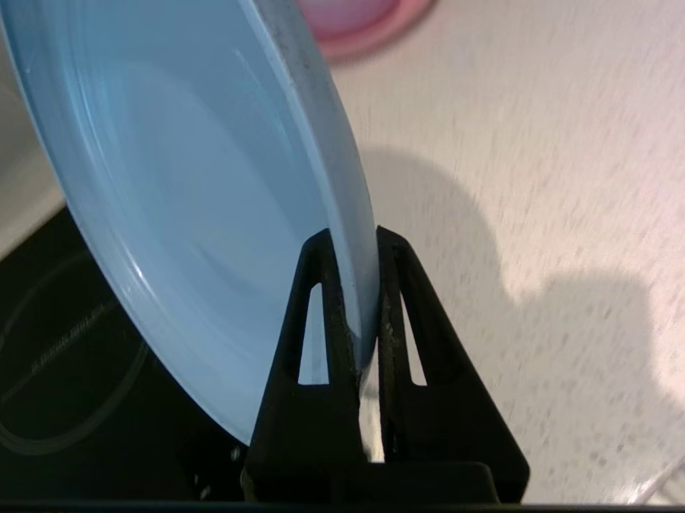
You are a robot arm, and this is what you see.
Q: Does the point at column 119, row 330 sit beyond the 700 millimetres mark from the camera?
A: no
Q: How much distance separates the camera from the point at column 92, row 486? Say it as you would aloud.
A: three hundred sixteen millimetres
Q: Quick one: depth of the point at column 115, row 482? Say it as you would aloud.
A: three hundred eight millimetres
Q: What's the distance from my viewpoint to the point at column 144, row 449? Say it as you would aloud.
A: three hundred ten millimetres
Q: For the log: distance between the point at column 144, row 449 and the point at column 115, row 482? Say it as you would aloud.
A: thirty-one millimetres
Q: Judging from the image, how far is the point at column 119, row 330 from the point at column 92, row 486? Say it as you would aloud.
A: one hundred eighteen millimetres
